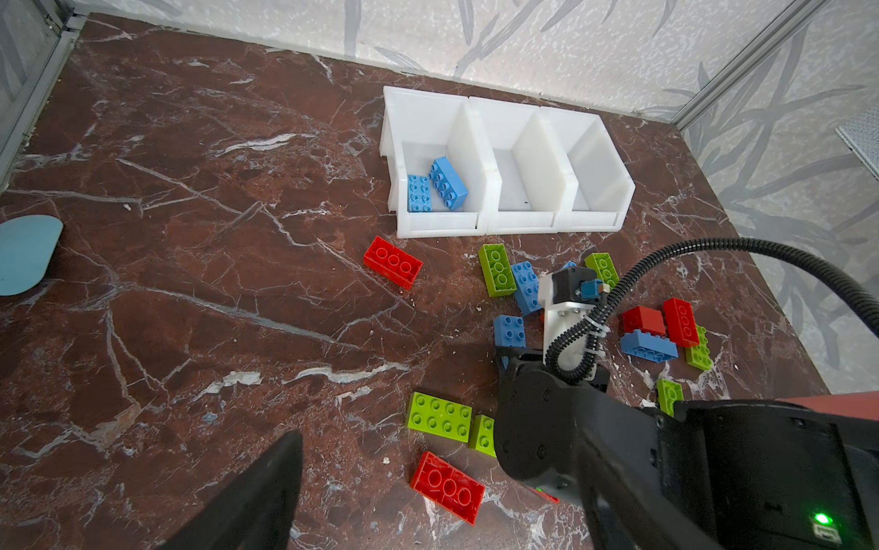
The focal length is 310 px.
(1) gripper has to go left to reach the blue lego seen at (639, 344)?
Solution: no
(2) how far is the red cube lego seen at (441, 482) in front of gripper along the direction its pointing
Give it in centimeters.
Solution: Something like 11.3 cm.
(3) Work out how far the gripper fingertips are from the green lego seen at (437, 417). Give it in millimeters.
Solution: The gap is 231 mm.
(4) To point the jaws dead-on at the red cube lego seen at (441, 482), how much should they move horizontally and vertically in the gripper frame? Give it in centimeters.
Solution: It's 0.5 cm right and 20.1 cm down.
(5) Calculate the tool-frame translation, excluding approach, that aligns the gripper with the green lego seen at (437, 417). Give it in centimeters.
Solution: Shift 0.3 cm right and 17.1 cm down.
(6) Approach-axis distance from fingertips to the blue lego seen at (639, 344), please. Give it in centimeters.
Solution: 26.0 cm from the fingertips.
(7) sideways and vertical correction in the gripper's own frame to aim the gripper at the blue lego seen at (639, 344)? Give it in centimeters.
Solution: Go 27.1 cm right and 17.3 cm down.
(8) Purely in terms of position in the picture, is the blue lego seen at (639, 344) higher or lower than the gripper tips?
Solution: The blue lego seen at (639, 344) is higher in the picture.
